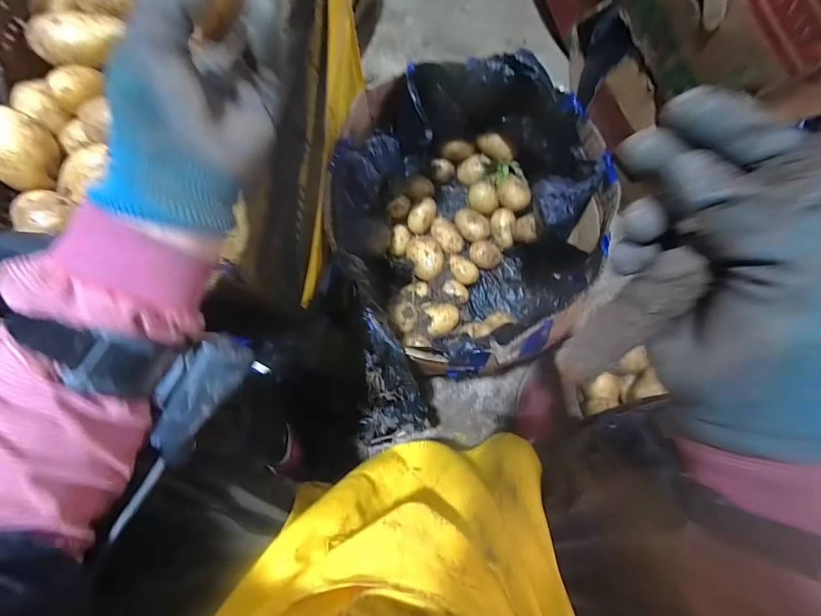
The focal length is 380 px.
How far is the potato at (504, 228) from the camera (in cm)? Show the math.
Endpoints: (506, 208), (501, 249)
True span ≈ 8.2 cm
Span in pixels = √((506 − 501)² + (249 − 208)²) = 41 px
Depth = focal length × true span ÷ span in pixels = 380 × 8.2 ÷ 41 = 76.0 cm
